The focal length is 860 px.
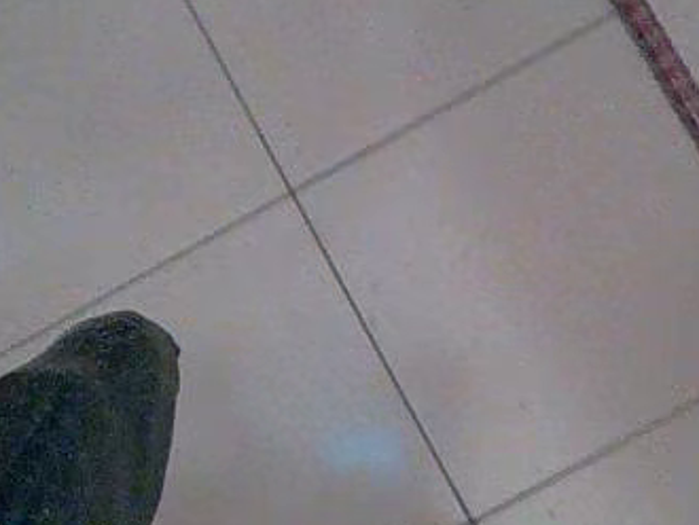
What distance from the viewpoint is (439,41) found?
0.676 m

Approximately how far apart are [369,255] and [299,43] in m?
0.178

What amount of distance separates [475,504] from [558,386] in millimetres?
109

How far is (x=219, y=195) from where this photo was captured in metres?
0.688

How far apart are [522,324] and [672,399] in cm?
12.2

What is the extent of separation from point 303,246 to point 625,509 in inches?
12.33

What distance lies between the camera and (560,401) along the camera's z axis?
636mm

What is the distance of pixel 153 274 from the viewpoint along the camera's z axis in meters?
0.689

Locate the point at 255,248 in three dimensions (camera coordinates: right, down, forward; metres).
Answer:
(-0.074, -0.010, 0.680)

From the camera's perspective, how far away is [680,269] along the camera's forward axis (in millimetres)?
632

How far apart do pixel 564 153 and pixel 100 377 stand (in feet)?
2.002

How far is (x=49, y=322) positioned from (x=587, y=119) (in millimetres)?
452

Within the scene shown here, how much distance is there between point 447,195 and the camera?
0.663 m

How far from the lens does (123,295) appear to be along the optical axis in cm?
68.9

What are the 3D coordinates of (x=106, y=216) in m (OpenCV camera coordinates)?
(-0.195, -0.036, 0.698)

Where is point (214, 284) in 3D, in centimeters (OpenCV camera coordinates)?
(-10.6, 1.8, 68.1)

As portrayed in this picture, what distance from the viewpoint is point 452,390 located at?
647 mm

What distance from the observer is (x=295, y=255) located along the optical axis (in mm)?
675
